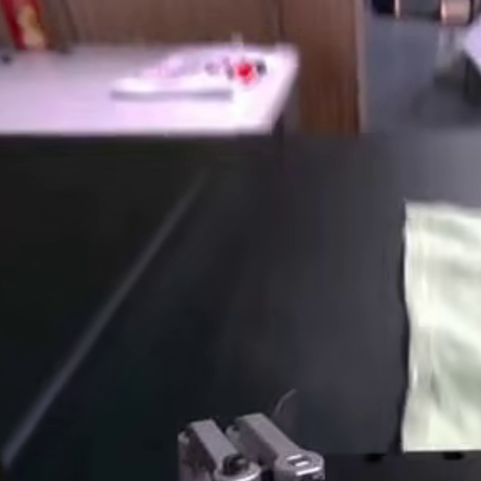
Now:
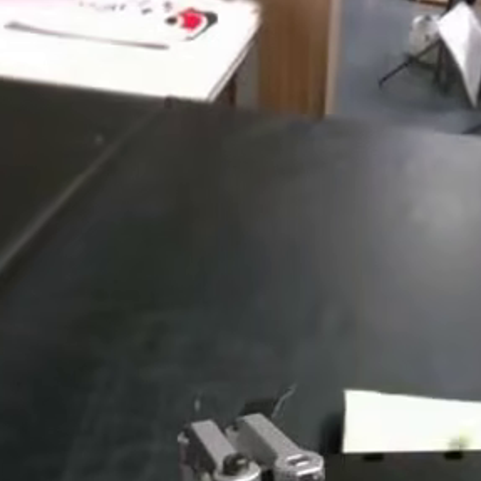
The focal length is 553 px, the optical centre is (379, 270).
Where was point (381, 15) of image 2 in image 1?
[408, 41]
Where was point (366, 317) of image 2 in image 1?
[398, 255]
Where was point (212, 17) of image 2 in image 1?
[260, 64]
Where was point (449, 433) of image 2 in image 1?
[454, 307]
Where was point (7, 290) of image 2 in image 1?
[162, 259]
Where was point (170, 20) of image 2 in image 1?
[229, 72]
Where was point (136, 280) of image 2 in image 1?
[241, 247]
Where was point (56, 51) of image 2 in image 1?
[149, 108]
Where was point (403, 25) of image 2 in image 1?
[429, 48]
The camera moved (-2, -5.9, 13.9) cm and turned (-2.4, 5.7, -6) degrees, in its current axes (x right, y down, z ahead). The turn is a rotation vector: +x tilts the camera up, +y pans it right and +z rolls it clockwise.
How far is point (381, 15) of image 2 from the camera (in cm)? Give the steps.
Same point in image 1: (408, 41)
Lens distortion: small
Corrected for the turn = (408, 41) rotated by (2.4, -5.7, 6) degrees = (378, 15)
Parallax in x = 378 − 381 = -3 px, too small to triangulate
Depth ≈ 480.4 cm
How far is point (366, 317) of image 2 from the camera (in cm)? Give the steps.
Same point in image 1: (398, 255)
Lens distortion: small
Corrected for the turn = (398, 255) rotated by (2.4, -5.7, 6) degrees = (346, 231)
Parallax in y = 231 − 317 = -86 px
Pixels from centre = 231 − 270 = -39 px
Depth = (focal length × move down − pixels from centre × move ahead) / parallax = (553 × (-5.9) − (-39) × 13.9) / (-86) = (-3262.7 − (-542.1)) / (-86) = -2720.6 / (-86) = 31.6 cm
